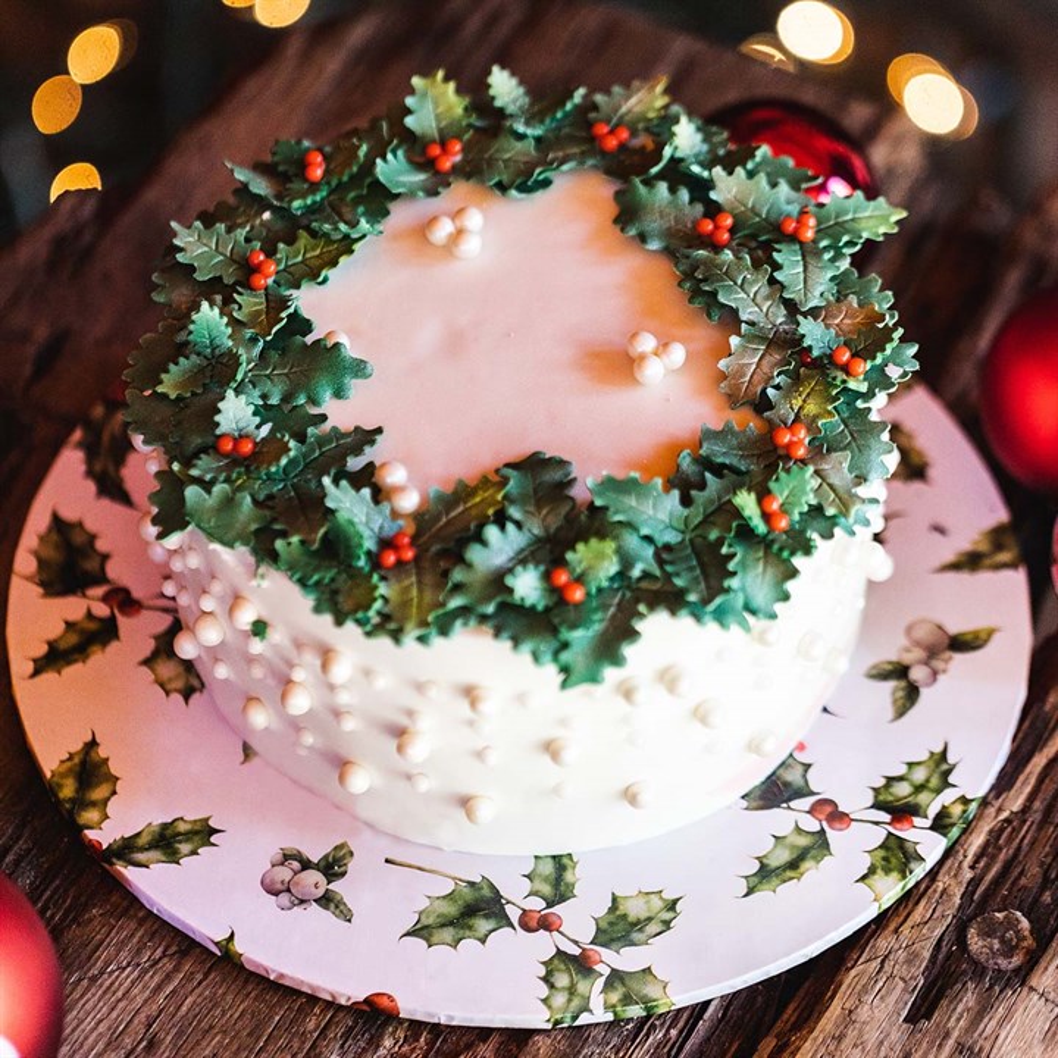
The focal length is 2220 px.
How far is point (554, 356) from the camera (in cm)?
57.7
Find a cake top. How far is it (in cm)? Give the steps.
Location: (526, 509)
Endpoints: (132, 391), (914, 368)
Size in pixels = √((914 - 132)² + (391 - 368)²) = 782 px
True size ≈ 19.9 cm
Distance from the camera = focal length × true size / size in pixels = 2220 × 19.9 / 782 = 56.5 cm
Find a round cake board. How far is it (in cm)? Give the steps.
Location: (463, 901)
Endpoints: (59, 791), (992, 776)
Size in pixels = √((992 - 59)² + (791 - 776)²) = 933 px
True size ≈ 25.3 cm
Distance from the camera = focal length × true size / size in pixels = 2220 × 25.3 / 933 = 60.2 cm
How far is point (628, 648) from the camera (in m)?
0.539
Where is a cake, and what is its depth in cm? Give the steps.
Location: (520, 462)
Endpoints: (379, 826), (661, 80)
Size in pixels = √((661 - 379)² + (826 - 80)²) = 798 px
True size ≈ 20.4 cm
Distance from the camera = focal length × true size / size in pixels = 2220 × 20.4 / 798 = 56.8 cm
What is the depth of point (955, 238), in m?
0.765
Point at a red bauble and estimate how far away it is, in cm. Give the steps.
Location: (803, 144)
Endpoints: (731, 108), (876, 184)
Size in pixels = √((876 - 731)² + (184 - 108)²) = 164 px
True size ≈ 5.1 cm
Distance from the camera = focal length × true size / size in pixels = 2220 × 5.1 / 164 = 69.0 cm
